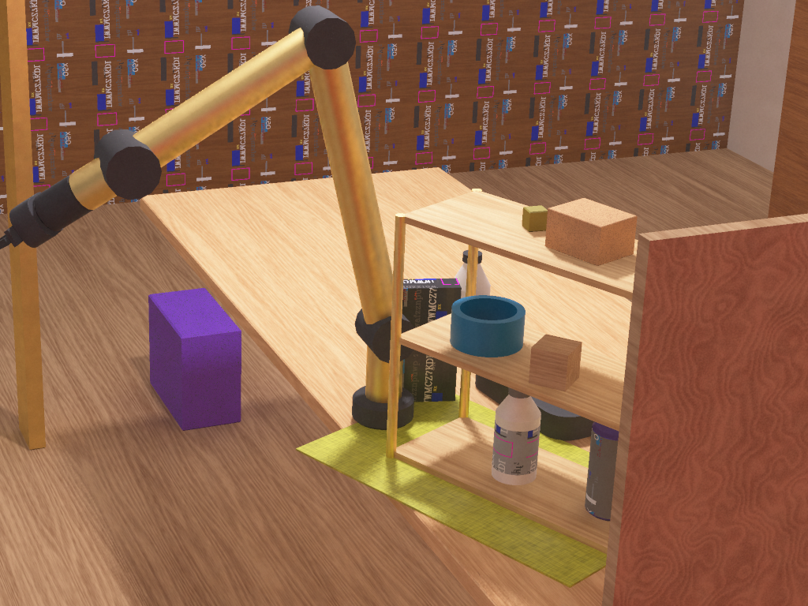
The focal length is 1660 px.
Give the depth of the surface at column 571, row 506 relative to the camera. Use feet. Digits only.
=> 7.1
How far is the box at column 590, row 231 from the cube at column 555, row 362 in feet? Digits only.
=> 0.6
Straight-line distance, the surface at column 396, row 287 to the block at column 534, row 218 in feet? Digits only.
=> 0.7
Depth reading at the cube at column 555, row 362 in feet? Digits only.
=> 6.8
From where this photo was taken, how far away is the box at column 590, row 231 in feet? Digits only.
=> 6.6
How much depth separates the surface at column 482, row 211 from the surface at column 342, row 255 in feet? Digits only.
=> 2.7
